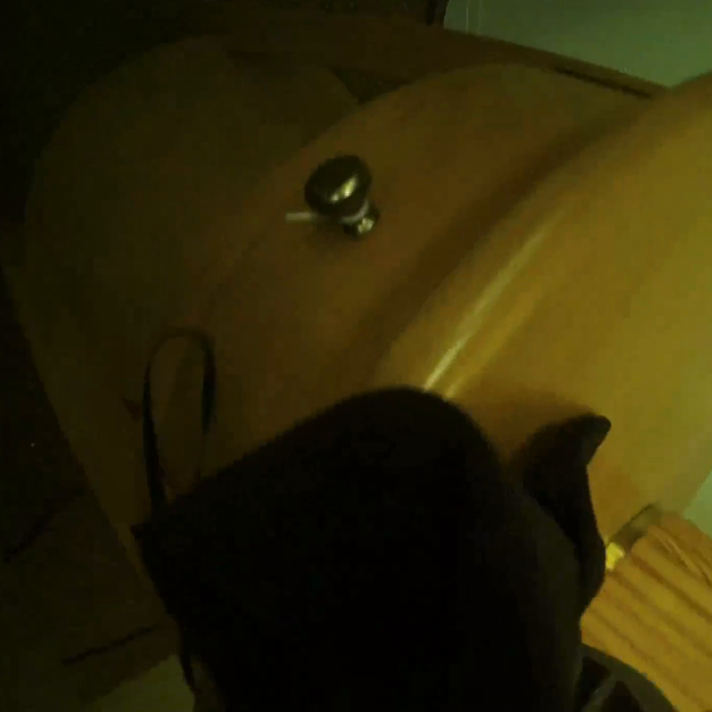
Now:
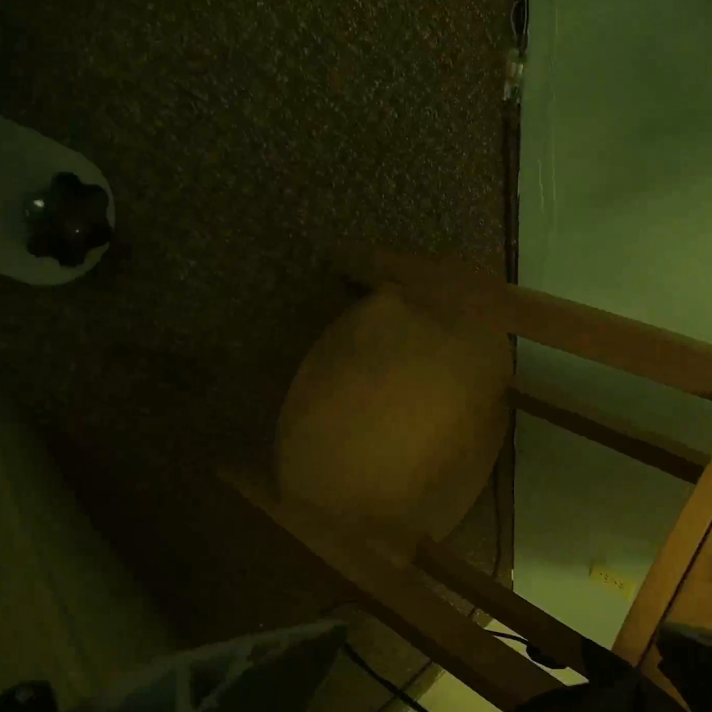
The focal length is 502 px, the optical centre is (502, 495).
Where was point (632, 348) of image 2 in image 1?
[417, 50]
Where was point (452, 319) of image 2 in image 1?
[295, 99]
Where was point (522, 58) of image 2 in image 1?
out of view
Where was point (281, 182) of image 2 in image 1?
out of view
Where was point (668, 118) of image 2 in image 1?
out of view
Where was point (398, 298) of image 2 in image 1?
[221, 48]
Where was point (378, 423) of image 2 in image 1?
[166, 193]
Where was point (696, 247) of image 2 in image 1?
hidden
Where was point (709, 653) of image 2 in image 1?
on the gripper
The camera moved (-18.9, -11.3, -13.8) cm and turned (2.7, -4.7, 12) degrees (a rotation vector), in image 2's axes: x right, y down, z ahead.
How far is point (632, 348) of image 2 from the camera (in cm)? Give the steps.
Same point in image 1: (417, 50)
Lens distortion: too large to triangulate
Depth by eye ≈ 41.3 cm
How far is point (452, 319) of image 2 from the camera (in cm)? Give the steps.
Same point in image 1: (295, 99)
Lens distortion: too large to triangulate
Depth by eye ≈ 62.7 cm
